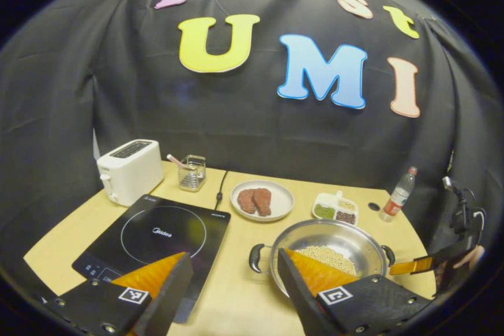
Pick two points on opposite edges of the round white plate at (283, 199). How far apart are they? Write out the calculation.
Physical size ≈ 21.6 cm
Edges: (230, 200), (293, 200)
Size in the image = 293 − 230 = 63 px
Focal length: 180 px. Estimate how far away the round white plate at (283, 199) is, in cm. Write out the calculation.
Distance = focal length × physical size ÷ size in the image = 180 × 21.6 ÷ 63 = 61.7 cm
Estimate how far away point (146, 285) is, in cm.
8.4
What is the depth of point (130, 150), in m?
0.55
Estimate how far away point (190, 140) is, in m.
0.78
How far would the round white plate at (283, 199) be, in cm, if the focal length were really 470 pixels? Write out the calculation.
Distance = focal length × physical size ÷ size in the image = 470 × 21.6 ÷ 63 = 161.1 cm
